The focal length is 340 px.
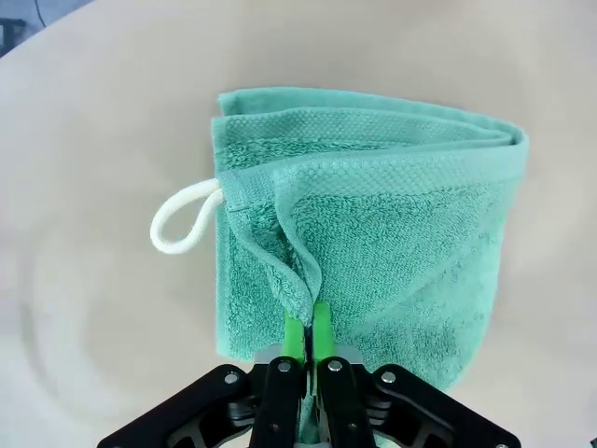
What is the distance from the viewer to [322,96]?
172mm

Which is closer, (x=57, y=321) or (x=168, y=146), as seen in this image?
(x=168, y=146)

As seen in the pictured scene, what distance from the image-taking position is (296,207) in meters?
0.145

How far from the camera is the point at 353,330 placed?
0.178 meters

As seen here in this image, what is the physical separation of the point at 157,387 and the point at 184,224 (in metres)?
0.147

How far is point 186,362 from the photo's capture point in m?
0.236

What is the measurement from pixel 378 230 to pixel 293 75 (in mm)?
101

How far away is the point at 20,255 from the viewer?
0.214m

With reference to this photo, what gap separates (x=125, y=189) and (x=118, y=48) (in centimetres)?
9.5

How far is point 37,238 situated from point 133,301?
0.098 m

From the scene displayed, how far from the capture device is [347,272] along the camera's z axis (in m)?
0.167

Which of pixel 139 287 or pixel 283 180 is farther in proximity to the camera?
pixel 139 287

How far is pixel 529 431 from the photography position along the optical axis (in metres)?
0.271

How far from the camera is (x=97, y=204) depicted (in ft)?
0.664

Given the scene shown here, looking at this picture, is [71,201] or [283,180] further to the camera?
[71,201]

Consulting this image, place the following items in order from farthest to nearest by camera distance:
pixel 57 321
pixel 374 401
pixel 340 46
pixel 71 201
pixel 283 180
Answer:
pixel 57 321 > pixel 71 201 > pixel 340 46 > pixel 283 180 > pixel 374 401

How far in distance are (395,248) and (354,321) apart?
0.147 feet

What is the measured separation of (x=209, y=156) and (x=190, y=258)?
0.219 ft

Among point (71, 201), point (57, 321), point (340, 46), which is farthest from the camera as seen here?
point (57, 321)

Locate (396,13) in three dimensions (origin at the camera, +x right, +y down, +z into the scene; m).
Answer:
(0.059, -0.132, 0.170)

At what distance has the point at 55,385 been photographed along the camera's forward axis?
25.4 centimetres

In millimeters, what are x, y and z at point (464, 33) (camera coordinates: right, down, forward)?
(105, -126, 171)

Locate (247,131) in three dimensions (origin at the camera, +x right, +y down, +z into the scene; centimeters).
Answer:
(-2.7, -5.2, 16.7)
